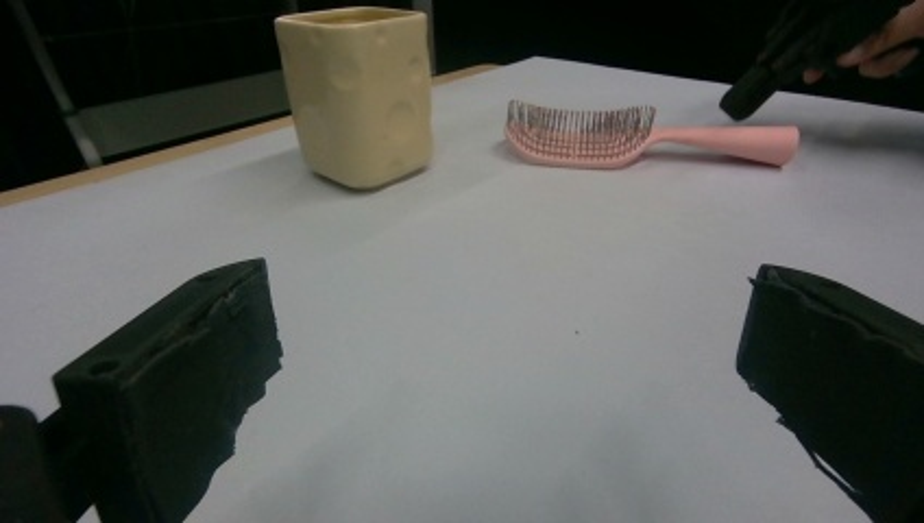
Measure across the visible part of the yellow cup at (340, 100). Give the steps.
True span ≈ 10.0 cm
Edges: (290, 105), (429, 93)
Apparent span = √((429 - 290)² + (105 - 93)²) = 140 px
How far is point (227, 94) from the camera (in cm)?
180.0
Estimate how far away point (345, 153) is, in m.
0.329
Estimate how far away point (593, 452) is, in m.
0.169
